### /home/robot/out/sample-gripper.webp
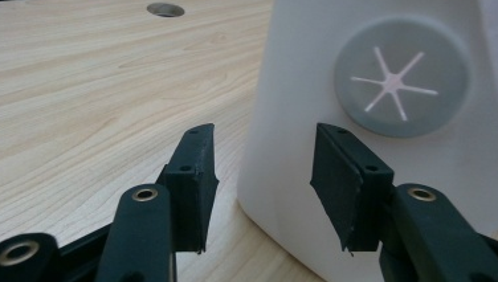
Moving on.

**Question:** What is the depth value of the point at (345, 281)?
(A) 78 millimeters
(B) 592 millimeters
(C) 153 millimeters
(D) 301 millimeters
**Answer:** C

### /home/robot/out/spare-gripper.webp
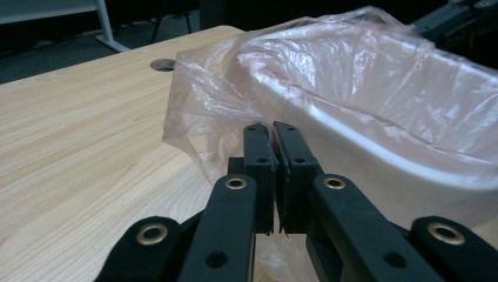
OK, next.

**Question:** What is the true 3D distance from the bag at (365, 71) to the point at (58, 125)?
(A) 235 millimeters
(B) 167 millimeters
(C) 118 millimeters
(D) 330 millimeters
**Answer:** D

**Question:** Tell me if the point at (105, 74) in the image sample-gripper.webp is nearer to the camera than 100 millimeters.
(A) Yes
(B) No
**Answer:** B

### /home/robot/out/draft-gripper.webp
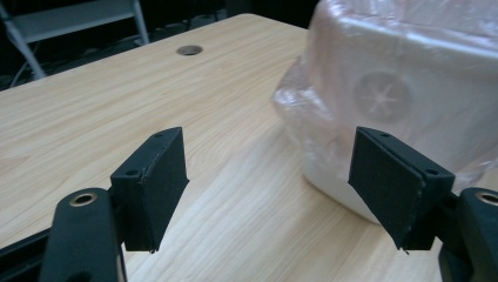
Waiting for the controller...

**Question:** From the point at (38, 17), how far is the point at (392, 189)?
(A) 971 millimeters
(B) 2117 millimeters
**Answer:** B

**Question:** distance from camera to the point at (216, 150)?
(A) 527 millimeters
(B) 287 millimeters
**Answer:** B

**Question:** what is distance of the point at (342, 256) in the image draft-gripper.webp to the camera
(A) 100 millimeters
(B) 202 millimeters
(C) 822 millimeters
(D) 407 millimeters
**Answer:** B

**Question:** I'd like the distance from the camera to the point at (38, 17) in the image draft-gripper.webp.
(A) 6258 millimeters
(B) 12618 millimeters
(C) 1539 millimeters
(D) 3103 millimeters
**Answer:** C

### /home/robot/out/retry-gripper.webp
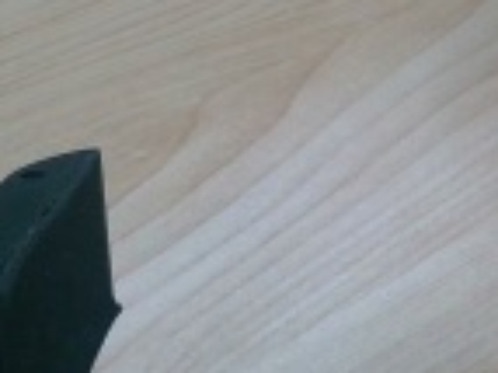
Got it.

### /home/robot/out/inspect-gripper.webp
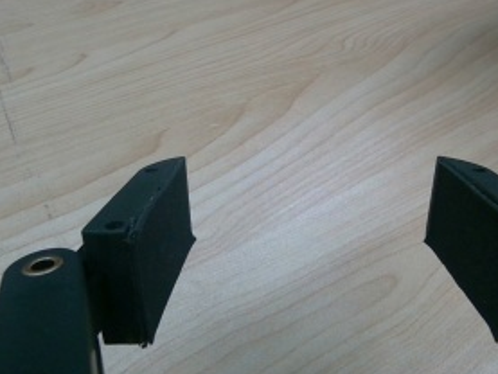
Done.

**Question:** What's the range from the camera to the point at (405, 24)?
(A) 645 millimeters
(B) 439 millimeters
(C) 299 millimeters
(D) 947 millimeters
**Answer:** C

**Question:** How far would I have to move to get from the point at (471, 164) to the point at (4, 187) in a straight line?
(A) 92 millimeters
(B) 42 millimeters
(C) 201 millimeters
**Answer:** C

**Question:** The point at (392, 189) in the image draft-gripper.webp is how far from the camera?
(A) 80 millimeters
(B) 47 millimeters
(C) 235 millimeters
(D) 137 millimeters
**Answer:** A

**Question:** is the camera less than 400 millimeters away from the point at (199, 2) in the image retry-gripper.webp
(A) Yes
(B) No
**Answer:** A

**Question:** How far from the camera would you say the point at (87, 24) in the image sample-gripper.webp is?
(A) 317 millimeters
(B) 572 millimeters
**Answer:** A

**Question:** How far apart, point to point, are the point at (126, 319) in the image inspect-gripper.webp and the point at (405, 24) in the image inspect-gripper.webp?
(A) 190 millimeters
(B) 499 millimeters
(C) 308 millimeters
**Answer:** C

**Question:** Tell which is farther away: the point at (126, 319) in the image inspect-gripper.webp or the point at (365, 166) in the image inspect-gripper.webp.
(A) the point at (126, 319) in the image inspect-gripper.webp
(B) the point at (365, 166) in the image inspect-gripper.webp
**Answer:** B

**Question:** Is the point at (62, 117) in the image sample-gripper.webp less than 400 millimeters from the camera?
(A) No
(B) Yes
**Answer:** B

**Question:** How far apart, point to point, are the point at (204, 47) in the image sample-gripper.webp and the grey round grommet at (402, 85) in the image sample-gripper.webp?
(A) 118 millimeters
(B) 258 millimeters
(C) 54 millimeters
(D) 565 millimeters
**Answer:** B

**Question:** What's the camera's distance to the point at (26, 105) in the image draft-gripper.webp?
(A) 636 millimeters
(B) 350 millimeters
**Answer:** B

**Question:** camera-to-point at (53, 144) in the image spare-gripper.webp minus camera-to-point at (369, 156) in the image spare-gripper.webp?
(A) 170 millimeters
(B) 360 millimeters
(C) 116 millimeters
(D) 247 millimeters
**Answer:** A

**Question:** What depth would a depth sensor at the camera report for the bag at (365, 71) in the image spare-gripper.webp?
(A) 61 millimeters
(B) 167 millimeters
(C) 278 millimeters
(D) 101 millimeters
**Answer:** B

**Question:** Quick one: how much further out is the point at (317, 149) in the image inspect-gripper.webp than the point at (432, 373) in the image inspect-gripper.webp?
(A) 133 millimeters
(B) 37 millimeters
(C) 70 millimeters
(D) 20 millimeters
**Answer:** C

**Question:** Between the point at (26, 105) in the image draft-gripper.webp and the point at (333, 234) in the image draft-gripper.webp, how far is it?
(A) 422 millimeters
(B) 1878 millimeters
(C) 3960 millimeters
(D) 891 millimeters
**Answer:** A

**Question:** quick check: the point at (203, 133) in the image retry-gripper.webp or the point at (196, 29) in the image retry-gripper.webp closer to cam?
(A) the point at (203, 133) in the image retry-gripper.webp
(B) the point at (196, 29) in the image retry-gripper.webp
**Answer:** A

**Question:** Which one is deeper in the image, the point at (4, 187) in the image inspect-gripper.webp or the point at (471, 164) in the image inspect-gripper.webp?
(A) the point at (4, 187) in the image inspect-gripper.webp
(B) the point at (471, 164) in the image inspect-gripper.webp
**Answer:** A

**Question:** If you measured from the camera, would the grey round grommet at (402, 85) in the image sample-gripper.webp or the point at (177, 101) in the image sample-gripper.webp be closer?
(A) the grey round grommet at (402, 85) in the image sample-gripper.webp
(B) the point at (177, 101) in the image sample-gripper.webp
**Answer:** A

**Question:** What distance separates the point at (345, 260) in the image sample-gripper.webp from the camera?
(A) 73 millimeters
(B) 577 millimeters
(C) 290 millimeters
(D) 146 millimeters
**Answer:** D

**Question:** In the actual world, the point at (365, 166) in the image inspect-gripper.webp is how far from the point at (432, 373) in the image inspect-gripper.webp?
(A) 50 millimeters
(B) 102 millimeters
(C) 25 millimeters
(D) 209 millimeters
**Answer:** B

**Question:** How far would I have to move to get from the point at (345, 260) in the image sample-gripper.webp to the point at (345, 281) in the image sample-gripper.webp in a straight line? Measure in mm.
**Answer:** 16 millimeters.

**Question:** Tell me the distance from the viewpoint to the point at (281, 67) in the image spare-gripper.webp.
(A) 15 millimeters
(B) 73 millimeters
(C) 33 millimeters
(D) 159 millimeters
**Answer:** D

